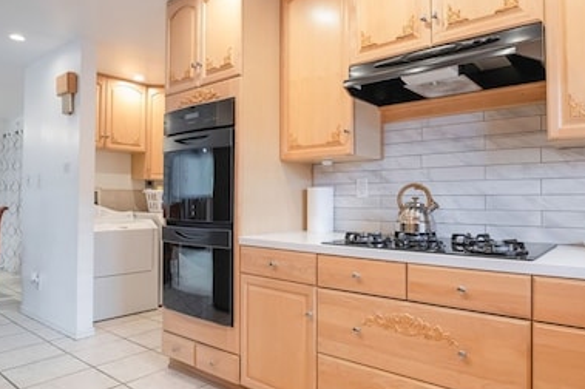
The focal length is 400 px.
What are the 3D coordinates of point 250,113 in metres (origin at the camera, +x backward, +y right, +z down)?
(-2.27, -0.22, -0.46)

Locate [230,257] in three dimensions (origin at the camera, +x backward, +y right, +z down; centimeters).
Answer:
(-221, -32, 34)

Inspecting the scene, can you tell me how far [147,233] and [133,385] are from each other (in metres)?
1.79

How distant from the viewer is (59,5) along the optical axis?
286 cm

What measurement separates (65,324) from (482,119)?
11.4ft

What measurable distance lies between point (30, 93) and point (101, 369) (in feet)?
9.24

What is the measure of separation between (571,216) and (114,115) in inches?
166

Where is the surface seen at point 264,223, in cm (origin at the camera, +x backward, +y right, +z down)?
(-234, -14, 16)

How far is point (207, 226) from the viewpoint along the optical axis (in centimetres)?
233

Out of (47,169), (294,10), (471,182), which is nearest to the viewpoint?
(471,182)

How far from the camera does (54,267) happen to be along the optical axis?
360cm

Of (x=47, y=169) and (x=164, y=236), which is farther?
(x=47, y=169)

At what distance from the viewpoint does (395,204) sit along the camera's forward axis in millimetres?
2263

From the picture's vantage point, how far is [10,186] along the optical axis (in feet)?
22.4

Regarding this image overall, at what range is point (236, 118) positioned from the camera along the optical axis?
222 cm

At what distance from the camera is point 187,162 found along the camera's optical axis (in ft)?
8.16

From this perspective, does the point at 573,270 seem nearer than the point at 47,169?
Yes

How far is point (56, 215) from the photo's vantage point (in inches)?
141

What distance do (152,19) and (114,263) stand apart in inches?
84.8

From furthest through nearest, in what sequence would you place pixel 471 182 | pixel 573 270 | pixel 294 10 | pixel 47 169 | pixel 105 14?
pixel 47 169 > pixel 105 14 > pixel 294 10 > pixel 471 182 > pixel 573 270

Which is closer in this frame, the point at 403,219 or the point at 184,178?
the point at 403,219

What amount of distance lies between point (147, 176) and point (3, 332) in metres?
1.88

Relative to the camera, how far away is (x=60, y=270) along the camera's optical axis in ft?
11.5
